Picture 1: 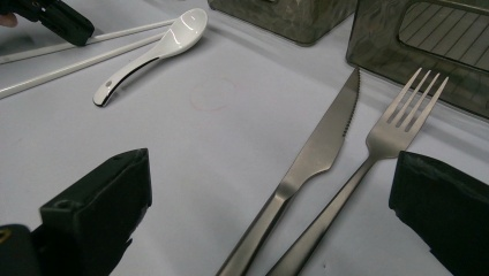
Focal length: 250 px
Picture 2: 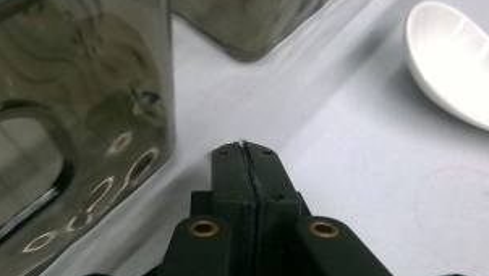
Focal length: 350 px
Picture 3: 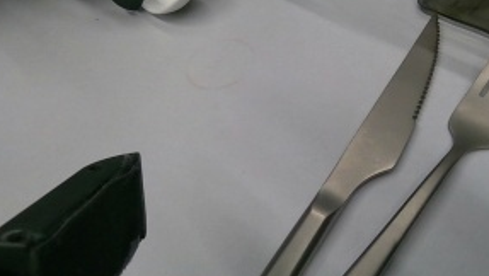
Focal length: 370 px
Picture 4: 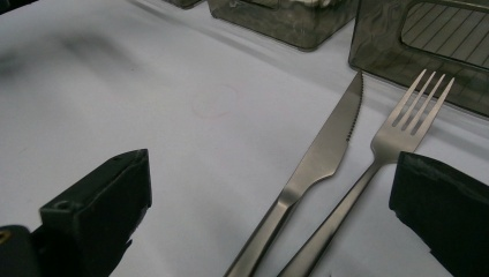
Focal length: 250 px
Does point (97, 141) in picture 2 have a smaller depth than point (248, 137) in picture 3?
Yes
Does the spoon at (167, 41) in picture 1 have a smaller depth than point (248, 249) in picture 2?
No
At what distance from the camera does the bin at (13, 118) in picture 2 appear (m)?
Around 0.053 m
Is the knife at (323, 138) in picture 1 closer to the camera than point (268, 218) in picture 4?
No
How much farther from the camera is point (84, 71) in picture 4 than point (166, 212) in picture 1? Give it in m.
0.117 m
